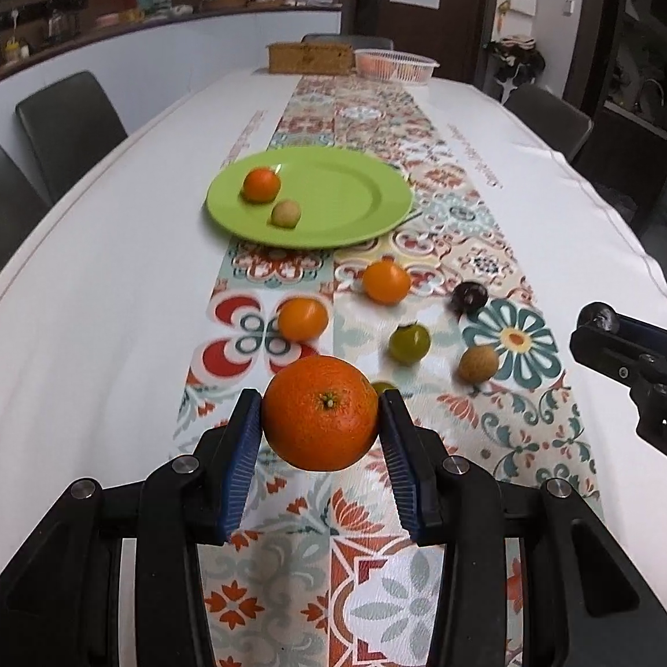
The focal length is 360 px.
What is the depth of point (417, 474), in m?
0.076
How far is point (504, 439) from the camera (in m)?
0.201
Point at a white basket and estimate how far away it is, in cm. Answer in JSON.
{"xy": [395, 65], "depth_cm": 82.1}
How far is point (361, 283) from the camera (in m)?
0.295
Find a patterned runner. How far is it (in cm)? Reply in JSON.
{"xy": [381, 551], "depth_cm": 15.8}
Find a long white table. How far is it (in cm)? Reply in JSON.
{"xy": [63, 320], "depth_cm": 25.9}
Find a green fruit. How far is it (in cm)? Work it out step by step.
Pixel: (408, 343)
Opposite edges: (396, 362), (422, 325)
Size in the image = sqrt((422 - 396)^2 + (362 - 325)^2) = 45 px
Physical size: about 3.1 cm
Distance = focal length * physical size / size in the image = 360 * 3.1 / 45 = 24.8 cm
